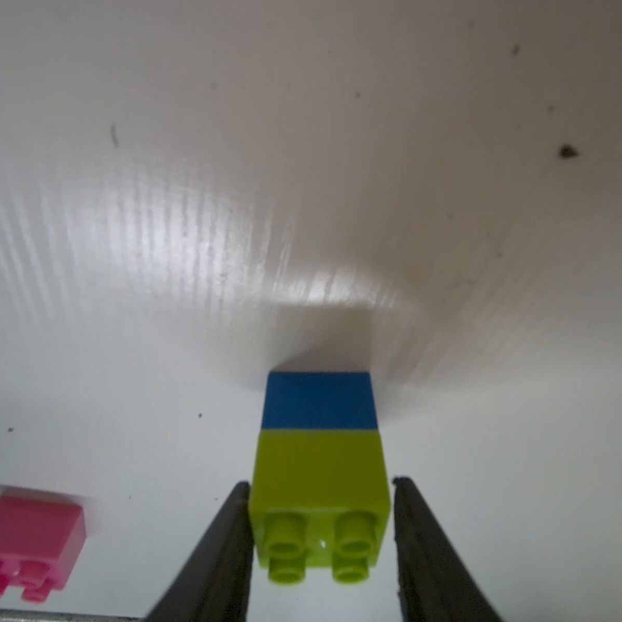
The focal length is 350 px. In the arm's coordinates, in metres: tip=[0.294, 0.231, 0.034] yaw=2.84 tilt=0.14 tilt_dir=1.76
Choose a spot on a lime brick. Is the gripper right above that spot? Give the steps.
Lime brick: at (319, 480)
Going straight down, the gripper lands at: (319, 505)
Offset right in the picture ≈ 0.000 m
Offset up in the picture ≈ 0.017 m
Picture right, in the arm's axes = (cos(yaw), sin(yaw)) = (cos(2.84), sin(2.84)) = (-0.955, 0.297)
Picture up, in the arm's axes = (-sin(yaw), cos(yaw)) = (-0.297, -0.955)
Move = offset right × picture right + offset up × picture up = 0.000 × (-0.955, 0.297) + 0.017 × (-0.297, -0.955) = (-0.005, -0.016) m
Target = tip + move = (0.294, 0.231) + (-0.005, -0.016) = (0.289, 0.215) m
Length of the move = √((-0.005)² + (-0.016)²) = 0.017 m
Lined up (within 0.02 m)? 0.017 < 0.02, so yes
